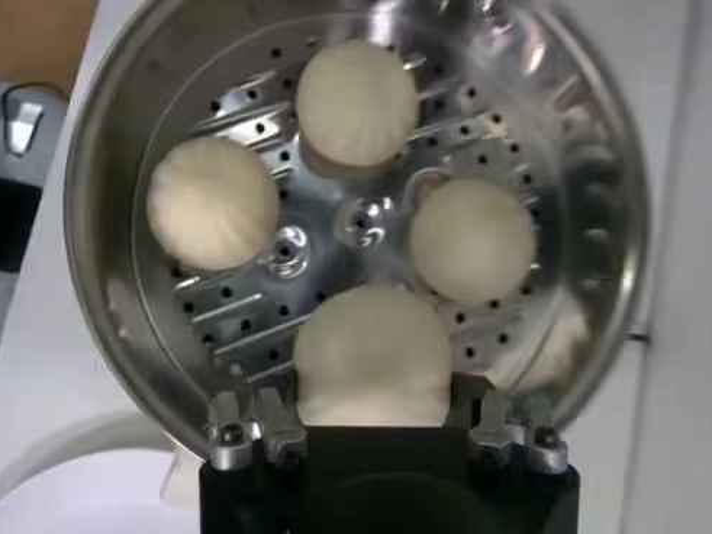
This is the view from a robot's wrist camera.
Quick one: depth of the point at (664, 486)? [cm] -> about 42 cm
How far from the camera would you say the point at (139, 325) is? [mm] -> about 265 mm
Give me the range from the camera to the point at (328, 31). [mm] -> about 317 mm
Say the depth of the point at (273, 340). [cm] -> about 30 cm
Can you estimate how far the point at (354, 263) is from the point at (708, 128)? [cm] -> about 41 cm
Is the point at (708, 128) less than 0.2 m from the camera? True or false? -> false
